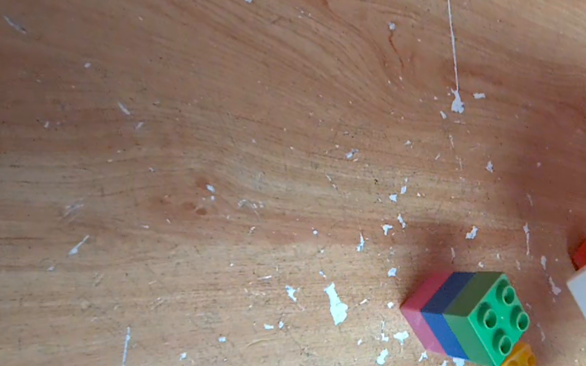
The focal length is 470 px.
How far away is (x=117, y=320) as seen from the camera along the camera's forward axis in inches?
7.93

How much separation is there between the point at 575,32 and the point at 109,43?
31.7 cm

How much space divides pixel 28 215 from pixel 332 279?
0.12 metres

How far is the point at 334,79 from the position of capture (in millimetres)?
253

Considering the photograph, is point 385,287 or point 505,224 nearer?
point 385,287

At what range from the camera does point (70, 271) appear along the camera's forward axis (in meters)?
0.20

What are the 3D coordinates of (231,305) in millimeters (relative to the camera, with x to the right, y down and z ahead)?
(-26, 52, 218)

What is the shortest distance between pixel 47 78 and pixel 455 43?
8.21 inches

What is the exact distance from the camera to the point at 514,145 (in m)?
0.30

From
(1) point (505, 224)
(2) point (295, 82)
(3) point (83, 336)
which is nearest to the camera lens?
(3) point (83, 336)

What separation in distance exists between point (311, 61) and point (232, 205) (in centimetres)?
8.0

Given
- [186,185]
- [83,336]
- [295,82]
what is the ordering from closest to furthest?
[83,336] → [186,185] → [295,82]

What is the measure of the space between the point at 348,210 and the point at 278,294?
0.06 metres

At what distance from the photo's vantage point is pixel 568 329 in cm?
30.0

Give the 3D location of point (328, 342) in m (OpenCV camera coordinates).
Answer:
(0.018, 0.075, 0.231)

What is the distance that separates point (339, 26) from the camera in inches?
10.18

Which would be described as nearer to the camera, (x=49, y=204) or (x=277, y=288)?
(x=49, y=204)

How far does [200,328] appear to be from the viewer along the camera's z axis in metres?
0.21

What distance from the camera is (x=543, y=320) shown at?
0.29 meters

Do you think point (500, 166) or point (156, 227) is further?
point (500, 166)

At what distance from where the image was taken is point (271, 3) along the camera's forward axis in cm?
24.6

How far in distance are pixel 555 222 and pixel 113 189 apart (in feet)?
0.91

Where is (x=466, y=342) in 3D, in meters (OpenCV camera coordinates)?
(0.084, 0.073, 0.210)
